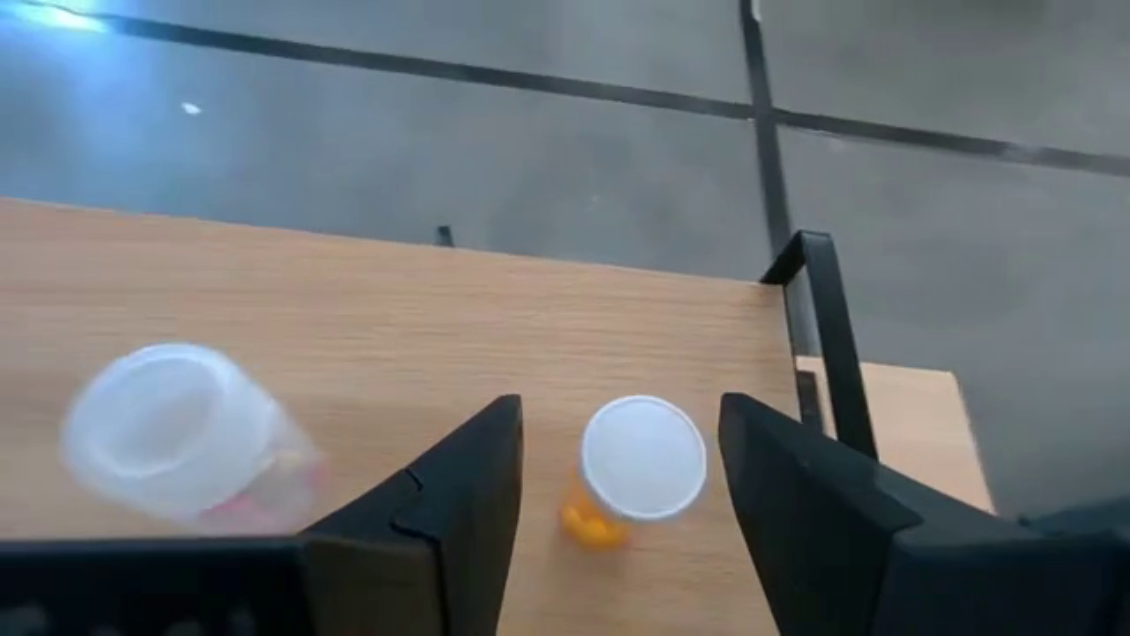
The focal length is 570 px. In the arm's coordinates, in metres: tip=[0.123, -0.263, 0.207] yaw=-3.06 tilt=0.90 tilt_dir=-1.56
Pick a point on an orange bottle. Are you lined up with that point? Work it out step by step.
Orange bottle: at (643, 463)
Spot straight below the gripper: (624, 435)
Error right in the picture ≈ 0.003 m
Error up in the picture ≈ -0.006 m
Picture right, in the arm's axes = (cos(yaw), sin(yaw)) = (cos(-3.06), sin(-3.06)) = (-0.997, -0.082)
Picture up, in the arm's axes = (-sin(yaw), cos(yaw)) = (0.082, -0.997)
Move = error right × picture right + error up × picture up = 0.003 × (-0.997, -0.082) + (-0.006) × (0.082, -0.997) = (-0.003, 0.006) m
New position = tip + move = (0.123, -0.263) + (-0.003, 0.006) = (0.120, -0.257) m
Distance to move = √((-0.003)² + 0.006²) = 0.007 m
Lined up (within 0.02 m)? 0.007 < 0.02, so yes
